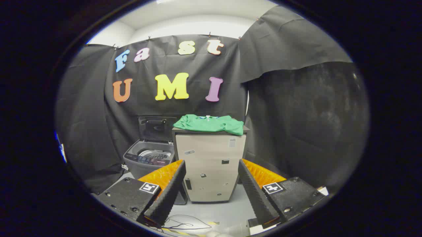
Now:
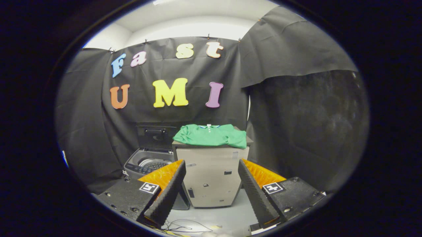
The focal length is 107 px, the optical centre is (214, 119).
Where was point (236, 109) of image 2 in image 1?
[235, 103]
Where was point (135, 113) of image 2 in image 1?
[137, 106]
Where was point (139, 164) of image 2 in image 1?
[139, 154]
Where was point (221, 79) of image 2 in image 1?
[221, 75]
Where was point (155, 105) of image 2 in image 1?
[156, 98]
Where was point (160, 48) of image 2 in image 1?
[163, 45]
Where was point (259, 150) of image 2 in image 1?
[257, 144]
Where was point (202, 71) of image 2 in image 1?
[203, 66]
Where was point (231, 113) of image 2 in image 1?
[230, 108]
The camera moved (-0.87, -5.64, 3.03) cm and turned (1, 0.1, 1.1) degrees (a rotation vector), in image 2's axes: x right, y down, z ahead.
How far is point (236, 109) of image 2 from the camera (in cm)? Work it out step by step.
In image 1: (235, 103)
Lens distortion: small
Without the rotation = (235, 103) rotated by (-1, -0.1, -1.1) degrees = (234, 105)
Disparity in y = 105 - 109 = -4 px, too small to triangulate
Depth by eye ≈ 104.2 cm
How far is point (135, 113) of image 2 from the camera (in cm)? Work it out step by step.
In image 1: (137, 106)
Lens distortion: too large to triangulate
Depth by eye ≈ 91.9 cm
